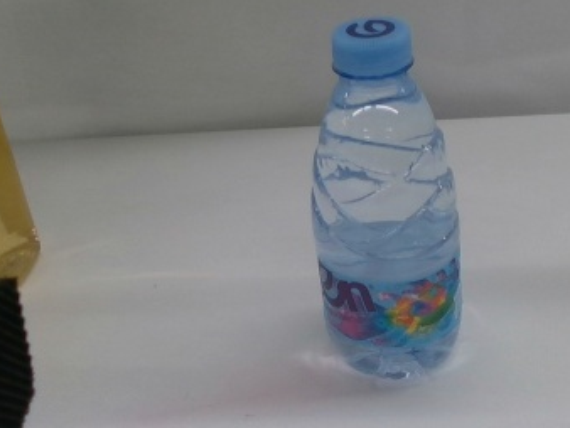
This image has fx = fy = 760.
Q1. How far off are the gripper fingertips from the bottle at (385,206), in centimetres?
A1. 18.9 centimeters

